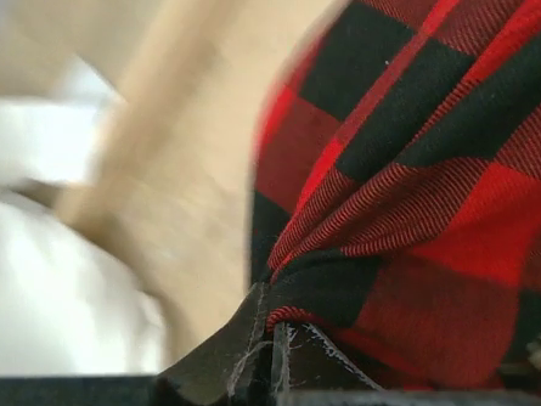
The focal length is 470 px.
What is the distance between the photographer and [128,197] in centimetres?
44.0

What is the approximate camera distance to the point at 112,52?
1.472 ft

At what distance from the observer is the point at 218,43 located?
1.274 feet

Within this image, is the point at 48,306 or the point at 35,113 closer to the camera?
the point at 48,306

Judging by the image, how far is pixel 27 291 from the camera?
415mm

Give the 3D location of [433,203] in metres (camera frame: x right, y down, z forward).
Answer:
(0.053, 0.000, 0.151)

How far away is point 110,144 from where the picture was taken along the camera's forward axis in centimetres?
39.7

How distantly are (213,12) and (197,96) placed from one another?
0.219 feet

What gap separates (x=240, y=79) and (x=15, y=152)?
24.6cm

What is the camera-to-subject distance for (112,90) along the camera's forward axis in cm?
44.3

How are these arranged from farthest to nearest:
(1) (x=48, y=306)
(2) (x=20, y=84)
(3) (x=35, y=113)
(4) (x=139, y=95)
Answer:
(2) (x=20, y=84)
(3) (x=35, y=113)
(1) (x=48, y=306)
(4) (x=139, y=95)

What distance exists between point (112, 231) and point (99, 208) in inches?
1.00

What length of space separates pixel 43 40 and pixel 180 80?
19.2 centimetres

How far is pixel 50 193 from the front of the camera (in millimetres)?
475

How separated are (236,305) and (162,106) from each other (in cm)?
17.9

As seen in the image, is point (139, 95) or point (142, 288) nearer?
point (139, 95)

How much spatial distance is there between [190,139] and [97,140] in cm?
7.3

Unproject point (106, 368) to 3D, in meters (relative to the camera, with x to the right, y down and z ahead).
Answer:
(-0.131, 0.133, 0.383)

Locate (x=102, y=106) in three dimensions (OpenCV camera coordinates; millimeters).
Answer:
(-138, -80, 401)

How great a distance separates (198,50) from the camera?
1.292ft

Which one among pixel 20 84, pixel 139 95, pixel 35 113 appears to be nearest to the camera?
pixel 139 95

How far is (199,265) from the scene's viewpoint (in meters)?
0.399

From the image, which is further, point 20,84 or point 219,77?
point 20,84
